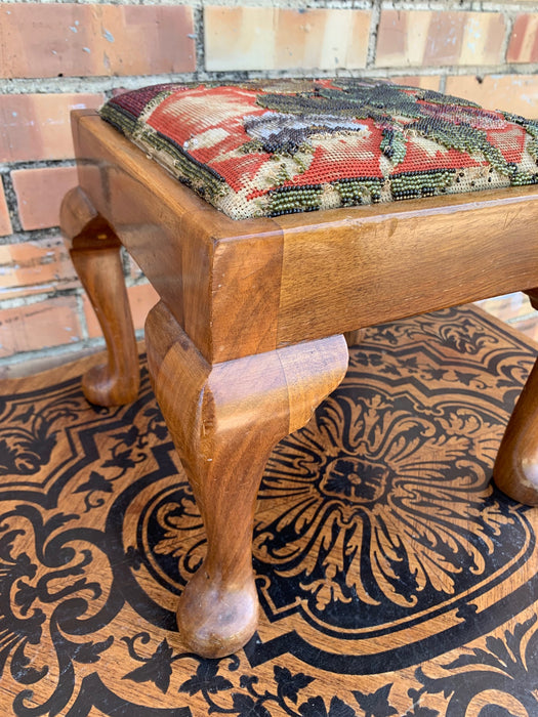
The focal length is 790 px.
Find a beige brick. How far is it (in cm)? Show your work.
Location: (284, 39)
Endpoints: (206, 37), (366, 39)
Apparent size = √((366 - 206)² + (39 - 37)²) = 160 px
True size ≈ 19.6 cm
Depth = focal length × true size / apparent size = 790 × 19.6 / 160 = 96.8 cm
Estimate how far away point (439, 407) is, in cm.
93.8
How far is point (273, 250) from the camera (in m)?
0.54
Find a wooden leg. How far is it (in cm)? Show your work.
Location: (232, 459)
Endpoints: (213, 656), (244, 357)
Apparent size = √((244 - 213)² + (656 - 357)²) = 301 px
True size ≈ 22.4 cm
Depth = focal length × true size / apparent size = 790 × 22.4 / 301 = 58.8 cm
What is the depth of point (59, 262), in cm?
97.1
